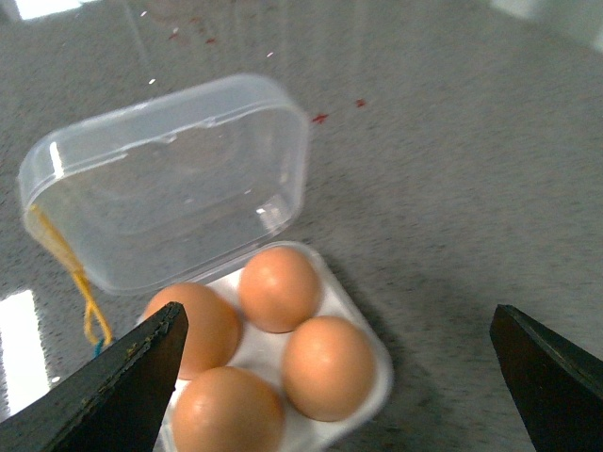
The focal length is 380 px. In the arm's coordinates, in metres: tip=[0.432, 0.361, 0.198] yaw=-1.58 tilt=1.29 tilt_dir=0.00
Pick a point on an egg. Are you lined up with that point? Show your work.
Egg: pixel (227, 410)
Spot straight below the gripper: (330, 401)
Offset right in the image ≈ -0.038 m
Offset up in the image ≈ -0.007 m
Image right, in the arm's axes = (cos(yaw), sin(yaw)) = (cos(-1.58), sin(-1.58)) = (-0.009, -1.000)
Image up, in the arm's axes = (-sin(yaw), cos(yaw)) = (1.000, -0.009)
Move = offset right * image right + offset up * image up = -0.038 * (-0.009, -1.000) + (-0.007) * (1.000, -0.009) = (-0.007, 0.038) m
Target = tip + move = (0.432, 0.361) + (-0.007, 0.038) = (0.425, 0.399) m
Length of the move = sqrt((-0.007)^2 + 0.038^2) = 0.039 m
Lined up (within 0.02 m)? 0.039 >= 0.02, so no
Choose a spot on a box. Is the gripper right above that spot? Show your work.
Box: pixel (164, 188)
Spot straight below the gripper: (330, 401)
Offset right in the image ≈ -0.076 m
Offset up in the image ≈ 0.085 m
Image right, in the arm's axes = (cos(yaw), sin(yaw)) = (cos(-1.58), sin(-1.58)) = (-0.009, -1.000)
Image up, in the arm's axes = (-sin(yaw), cos(yaw)) = (1.000, -0.009)
Move = offset right * image right + offset up * image up = -0.076 * (-0.009, -1.000) + 0.085 * (1.000, -0.009) = (0.086, 0.075) m
Target = tip + move = (0.432, 0.361) + (0.086, 0.075) = (0.518, 0.436) m
Length of the move = sqrt(0.086^2 + 0.075^2) = 0.114 m
Lined up (within 0.02 m)? 0.114 >= 0.02, so no
